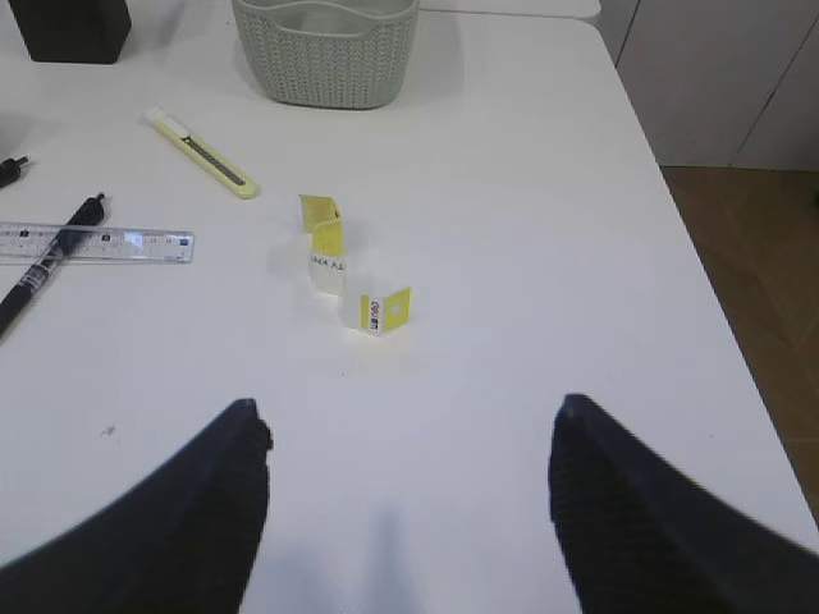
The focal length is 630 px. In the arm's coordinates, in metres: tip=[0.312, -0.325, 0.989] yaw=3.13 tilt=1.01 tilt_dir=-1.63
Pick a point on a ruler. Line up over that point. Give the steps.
Ruler: pixel (21, 239)
Spot straight below the gripper: (362, 592)
Gap right in the image ≈ -0.231 m
Gap up in the image ≈ 0.215 m
Image right, in the arm's axes = (cos(yaw), sin(yaw)) = (cos(3.13), sin(3.13)) = (-1.000, 0.012)
Image up, in the arm's axes = (-sin(yaw), cos(yaw)) = (-0.012, -1.000)
Move = gap right × image right + gap up × image up = -0.231 × (-1.000, 0.012) + 0.215 × (-0.012, -1.000) = (0.228, -0.218) m
Target = tip + move = (0.312, -0.325) + (0.228, -0.218) = (0.540, -0.543) m
Distance to move = √(0.228² + (-0.218)²) = 0.315 m
Lined up already (within 0.02 m)? 0.315 ≥ 0.02, so no
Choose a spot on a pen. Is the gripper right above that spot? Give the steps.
Pen: pixel (90, 214)
Spot straight below the gripper: (362, 592)
Gap right in the image ≈ -0.196 m
Gap up in the image ≈ 0.246 m
Image right, in the arm's axes = (cos(yaw), sin(yaw)) = (cos(3.13), sin(3.13)) = (-1.000, 0.012)
Image up, in the arm's axes = (-sin(yaw), cos(yaw)) = (-0.012, -1.000)
Move = gap right × image right + gap up × image up = -0.196 × (-1.000, 0.012) + 0.246 × (-0.012, -1.000) = (0.193, -0.248) m
Target = tip + move = (0.312, -0.325) + (0.193, -0.248) = (0.505, -0.573) m
Distance to move = √(0.193² + (-0.248)²) = 0.314 m
Lined up (within 0.02 m)? 0.314 ≥ 0.02, so no
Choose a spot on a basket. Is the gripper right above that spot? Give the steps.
Basket: pixel (337, 54)
Spot straight below the gripper: (362, 592)
Gap right in the image ≈ -0.031 m
Gap up in the image ≈ 0.389 m
Image right, in the arm's axes = (cos(yaw), sin(yaw)) = (cos(3.13), sin(3.13)) = (-1.000, 0.012)
Image up, in the arm's axes = (-sin(yaw), cos(yaw)) = (-0.012, -1.000)
Move = gap right × image right + gap up × image up = -0.031 × (-1.000, 0.012) + 0.389 × (-0.012, -1.000) = (0.026, -0.389) m
Target = tip + move = (0.312, -0.325) + (0.026, -0.389) = (0.338, -0.714) m
Distance to move = √(0.026² + (-0.389)²) = 0.390 m
Lined up (within 0.02 m)? 0.390 ≥ 0.02, so no
